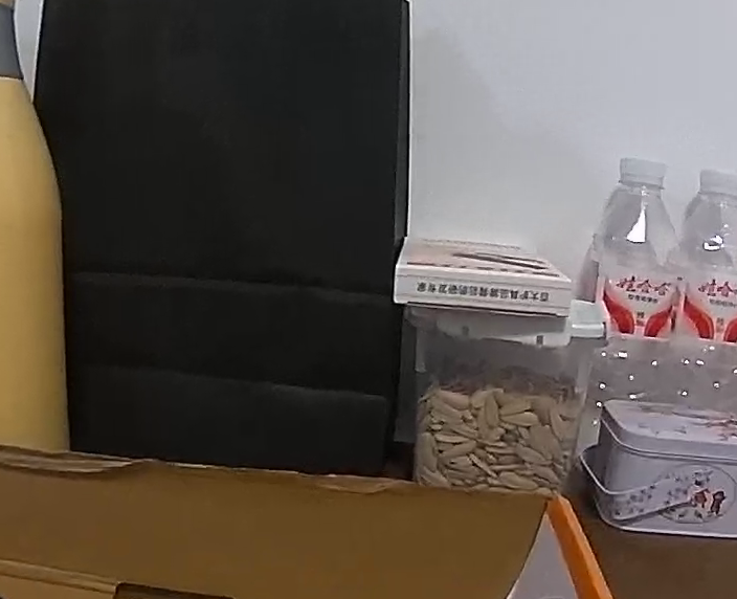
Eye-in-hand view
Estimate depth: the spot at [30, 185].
about 39.4 centimetres
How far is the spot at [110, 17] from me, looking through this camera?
about 48.3 centimetres
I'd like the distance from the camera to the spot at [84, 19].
about 48.5 centimetres
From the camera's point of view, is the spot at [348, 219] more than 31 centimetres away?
yes
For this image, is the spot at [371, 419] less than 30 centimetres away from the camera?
no
